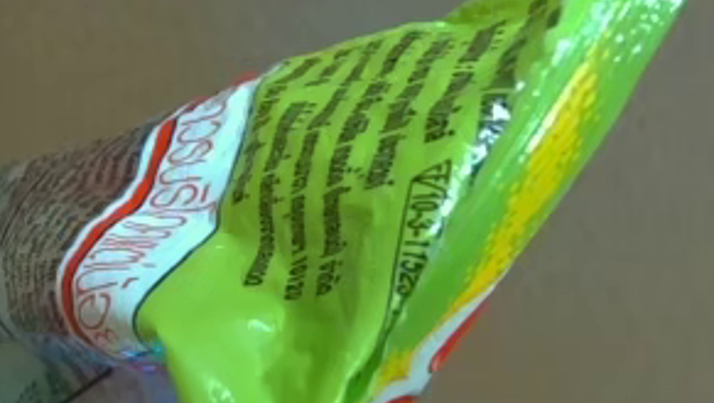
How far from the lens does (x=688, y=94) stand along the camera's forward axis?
214 mm

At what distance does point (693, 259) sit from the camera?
0.241 metres

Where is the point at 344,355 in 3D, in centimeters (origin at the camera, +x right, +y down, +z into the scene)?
(-0.1, 1.5, 7.7)

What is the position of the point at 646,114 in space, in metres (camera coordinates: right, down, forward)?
(0.076, -0.023, 0.216)

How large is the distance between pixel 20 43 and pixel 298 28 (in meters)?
0.080

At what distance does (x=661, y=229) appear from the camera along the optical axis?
0.235m

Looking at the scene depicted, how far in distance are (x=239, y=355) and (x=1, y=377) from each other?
0.145ft

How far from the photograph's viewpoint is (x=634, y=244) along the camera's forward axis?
238 millimetres

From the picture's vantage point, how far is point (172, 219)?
0.093 metres

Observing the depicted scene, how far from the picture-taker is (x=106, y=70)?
22.6cm

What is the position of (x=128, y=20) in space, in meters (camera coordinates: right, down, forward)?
(-0.065, -0.051, 0.219)

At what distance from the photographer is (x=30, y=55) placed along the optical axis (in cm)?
22.3

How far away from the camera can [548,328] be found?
256mm

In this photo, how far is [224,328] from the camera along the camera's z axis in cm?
8.0
